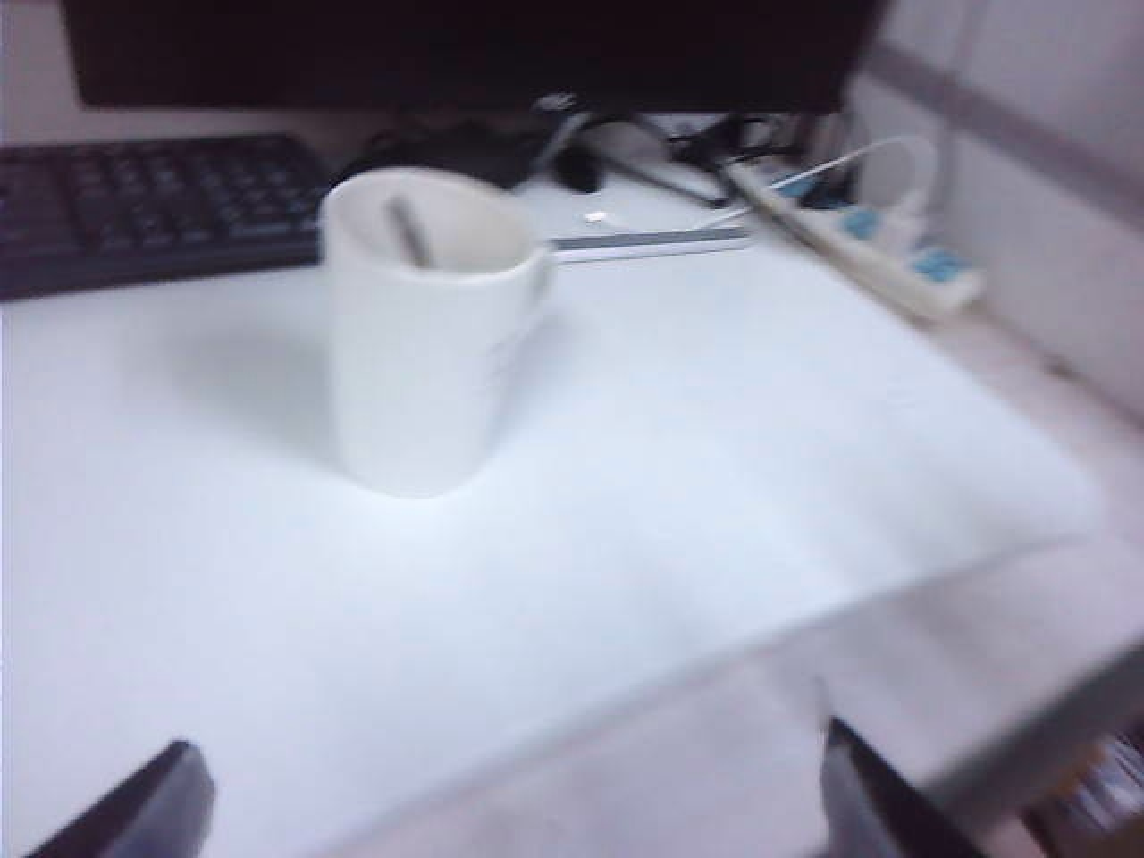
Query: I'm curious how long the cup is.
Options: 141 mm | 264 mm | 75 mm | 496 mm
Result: 141 mm
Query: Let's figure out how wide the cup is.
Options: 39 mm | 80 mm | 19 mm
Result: 80 mm
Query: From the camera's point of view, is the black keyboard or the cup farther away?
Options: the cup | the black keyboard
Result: the black keyboard
